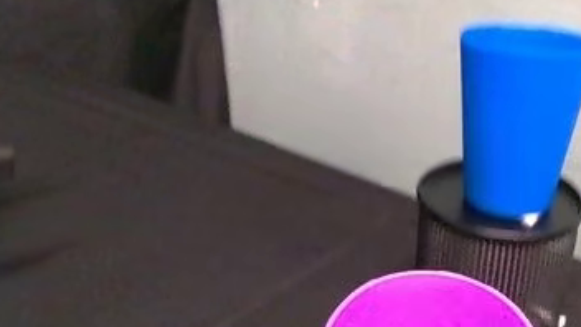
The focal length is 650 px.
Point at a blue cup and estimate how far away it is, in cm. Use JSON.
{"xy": [525, 73], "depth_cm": 27.5}
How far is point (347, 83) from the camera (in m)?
0.92
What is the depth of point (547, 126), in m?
0.29
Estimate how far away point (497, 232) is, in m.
0.30
